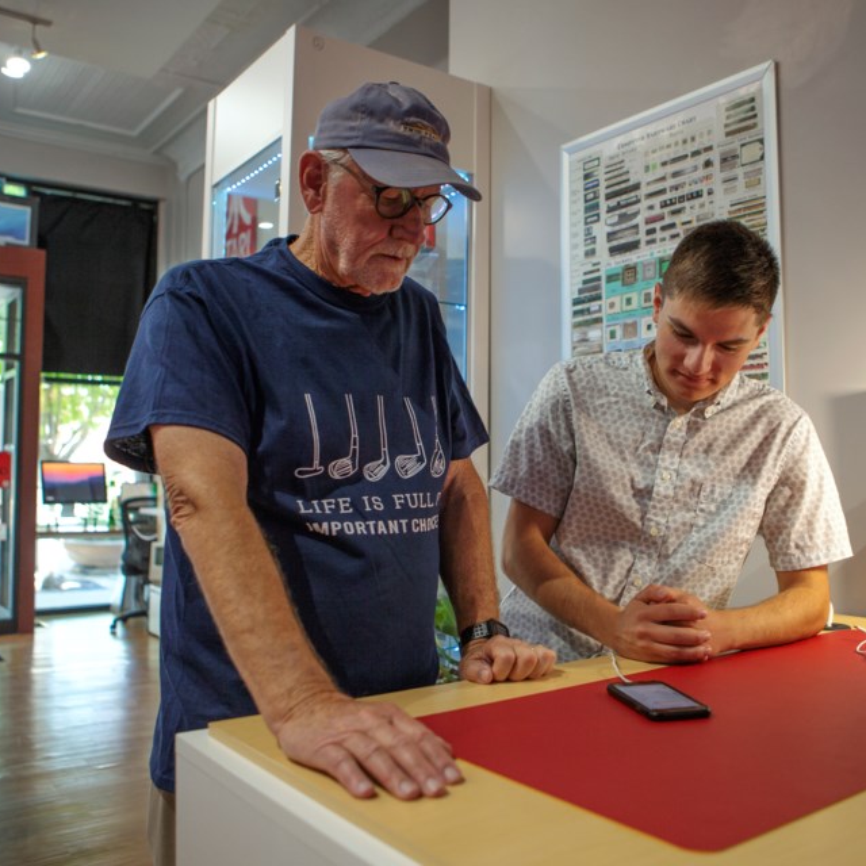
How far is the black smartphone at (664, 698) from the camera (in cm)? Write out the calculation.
Edge pixels: (607, 687), (710, 715)
Real size across the line of sight: about 12.6 cm
Size in pixels = sqrt((710 - 607)^2 + (715 - 687)^2) = 107 px
Focal length: about 920 px
Depth = focal length * real size / size in pixels = 920 * 12.6 / 107 = 108.3 cm
